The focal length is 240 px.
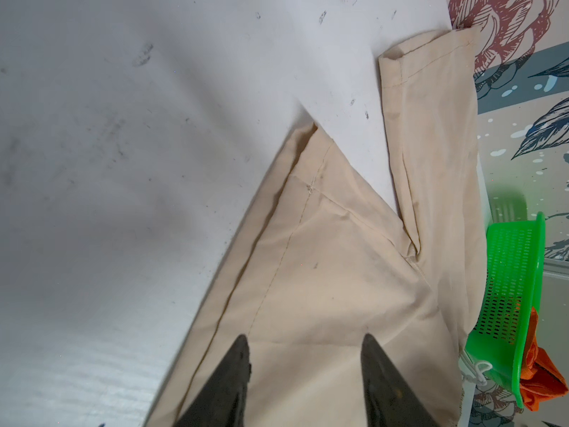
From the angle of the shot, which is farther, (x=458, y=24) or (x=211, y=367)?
(x=458, y=24)

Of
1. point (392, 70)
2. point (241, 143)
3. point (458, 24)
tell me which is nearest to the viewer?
point (241, 143)

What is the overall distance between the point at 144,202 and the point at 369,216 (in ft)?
0.569

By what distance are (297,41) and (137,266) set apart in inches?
6.36

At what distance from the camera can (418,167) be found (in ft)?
0.885

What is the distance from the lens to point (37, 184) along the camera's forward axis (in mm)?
97

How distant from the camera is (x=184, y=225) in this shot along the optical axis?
0.426ft

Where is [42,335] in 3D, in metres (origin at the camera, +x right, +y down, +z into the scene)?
(-0.093, 0.044, 0.102)

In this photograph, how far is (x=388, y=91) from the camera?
22.8 centimetres

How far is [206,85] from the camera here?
130mm

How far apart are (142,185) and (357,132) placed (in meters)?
0.172

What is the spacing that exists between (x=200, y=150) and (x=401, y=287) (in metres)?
0.237

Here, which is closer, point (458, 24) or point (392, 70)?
point (392, 70)

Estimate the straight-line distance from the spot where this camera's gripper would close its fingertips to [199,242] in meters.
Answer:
0.075

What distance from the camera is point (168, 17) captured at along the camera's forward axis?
0.117 metres

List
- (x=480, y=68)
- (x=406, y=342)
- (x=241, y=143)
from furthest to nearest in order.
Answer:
(x=480, y=68) → (x=406, y=342) → (x=241, y=143)

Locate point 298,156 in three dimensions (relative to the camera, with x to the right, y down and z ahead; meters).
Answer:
(0.011, -0.038, 0.170)

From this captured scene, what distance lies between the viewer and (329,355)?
19.1cm

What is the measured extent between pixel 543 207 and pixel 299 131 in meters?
0.752

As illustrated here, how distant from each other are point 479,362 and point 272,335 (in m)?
0.537

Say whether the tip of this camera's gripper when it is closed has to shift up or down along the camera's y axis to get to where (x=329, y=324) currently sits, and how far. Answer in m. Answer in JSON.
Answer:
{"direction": "down", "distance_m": 0.034}

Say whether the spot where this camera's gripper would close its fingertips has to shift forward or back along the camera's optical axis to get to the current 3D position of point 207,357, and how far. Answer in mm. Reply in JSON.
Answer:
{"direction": "forward", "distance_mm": 48}

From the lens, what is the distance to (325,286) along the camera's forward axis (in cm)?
18.7

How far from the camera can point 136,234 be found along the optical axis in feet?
0.386

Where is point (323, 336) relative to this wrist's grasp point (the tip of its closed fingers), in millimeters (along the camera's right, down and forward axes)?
(24, 42, 94)

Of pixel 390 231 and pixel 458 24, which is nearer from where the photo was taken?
pixel 390 231

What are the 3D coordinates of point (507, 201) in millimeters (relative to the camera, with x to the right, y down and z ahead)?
(596, -31, 589)
